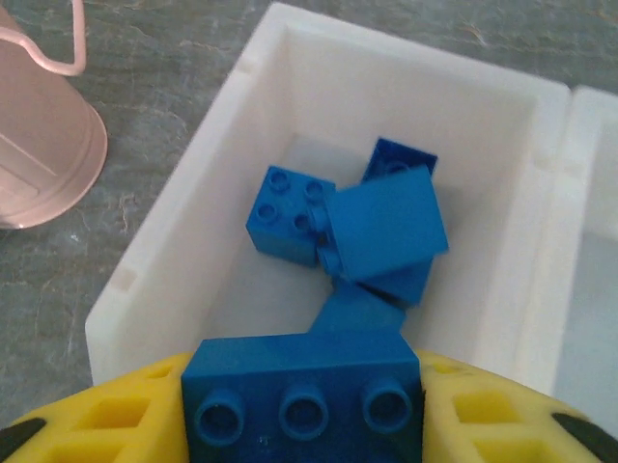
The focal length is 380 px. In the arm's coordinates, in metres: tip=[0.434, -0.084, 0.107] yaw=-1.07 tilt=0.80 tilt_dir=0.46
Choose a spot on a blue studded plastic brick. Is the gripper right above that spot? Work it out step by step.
Blue studded plastic brick: at (298, 372)
Going straight down, the gripper lands at: (309, 372)
Error right in the picture ≈ -0.003 m
Error up in the picture ≈ 0.001 m
Picture right, in the arm's axes = (cos(yaw), sin(yaw)) = (cos(-1.07), sin(-1.07)) = (0.480, -0.877)
Picture up, in the arm's axes = (-sin(yaw), cos(yaw)) = (0.877, 0.480)
Move = error right × picture right + error up × picture up = -0.003 × (0.480, -0.877) + 0.001 × (0.877, 0.480) = (-0.001, 0.003) m
New position = tip + move = (0.434, -0.084) + (-0.001, 0.003) = (0.433, -0.081) m
Length of the move = √((-0.001)² + 0.003²) = 0.003 m
Lined up (within 0.02 m)? 0.003 < 0.02, so yes
